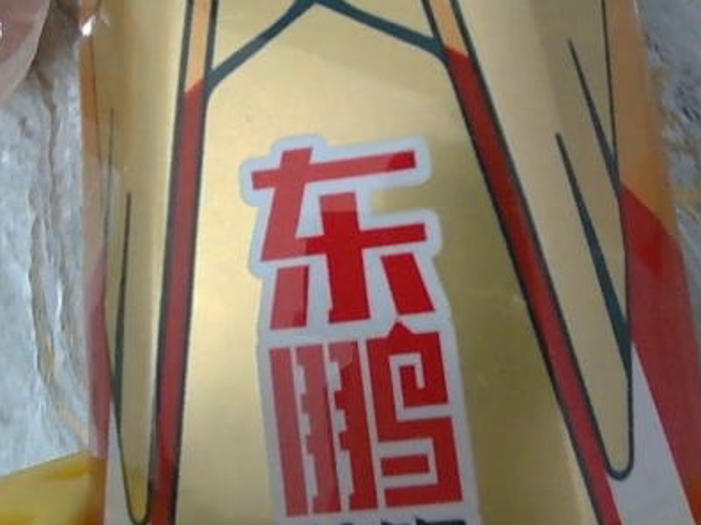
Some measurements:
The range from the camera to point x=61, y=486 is 0.080 m.
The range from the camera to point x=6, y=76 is 0.126 m.
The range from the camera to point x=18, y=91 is 0.140 m.
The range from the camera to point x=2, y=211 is 0.140 m.
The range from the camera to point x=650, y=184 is 0.060 m.
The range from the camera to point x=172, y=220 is 0.060 m.
